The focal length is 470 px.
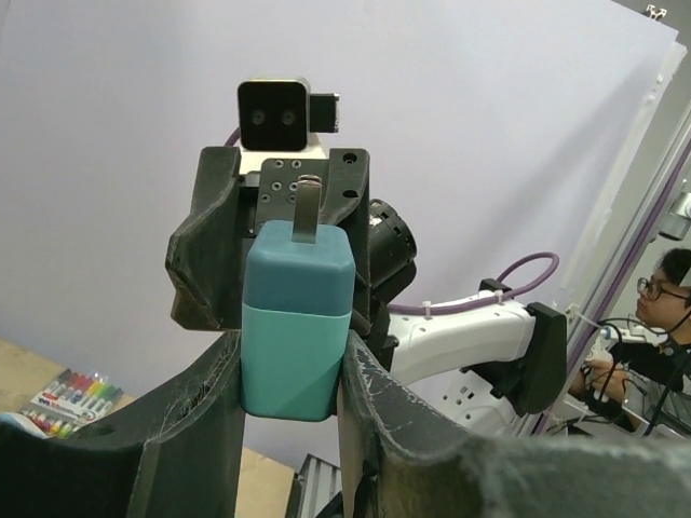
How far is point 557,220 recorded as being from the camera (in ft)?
2.725

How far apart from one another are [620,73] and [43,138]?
0.975 metres

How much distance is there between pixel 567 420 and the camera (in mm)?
767

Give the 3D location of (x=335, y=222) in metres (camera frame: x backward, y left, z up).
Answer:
(-0.194, 0.005, 0.015)

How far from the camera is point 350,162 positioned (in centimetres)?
24.8

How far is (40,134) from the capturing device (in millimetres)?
735

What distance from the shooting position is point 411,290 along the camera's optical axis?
2.666 feet

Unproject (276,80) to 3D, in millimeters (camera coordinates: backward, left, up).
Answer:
(-273, 41, 106)

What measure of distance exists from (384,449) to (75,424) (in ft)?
2.315

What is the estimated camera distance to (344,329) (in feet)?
0.379

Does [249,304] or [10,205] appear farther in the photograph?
[10,205]

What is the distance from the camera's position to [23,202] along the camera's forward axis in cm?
75.0

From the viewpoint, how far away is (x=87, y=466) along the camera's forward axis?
1.76 inches

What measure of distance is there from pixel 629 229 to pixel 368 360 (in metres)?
0.738

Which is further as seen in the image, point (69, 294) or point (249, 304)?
point (69, 294)

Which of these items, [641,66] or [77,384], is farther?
[641,66]

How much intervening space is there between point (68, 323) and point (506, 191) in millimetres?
788

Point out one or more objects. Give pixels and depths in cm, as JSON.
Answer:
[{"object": "metal prong", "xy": [307, 210], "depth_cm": 11.9}, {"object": "plug", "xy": [297, 324], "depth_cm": 11.2}]
